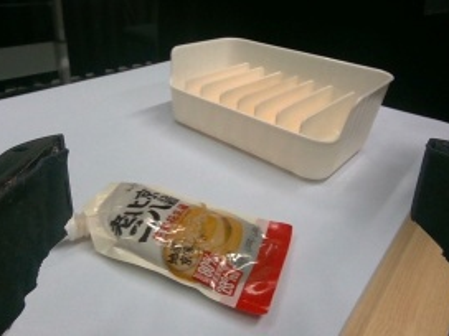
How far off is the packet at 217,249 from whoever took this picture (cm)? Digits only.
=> 24.5
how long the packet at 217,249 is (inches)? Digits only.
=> 6.0
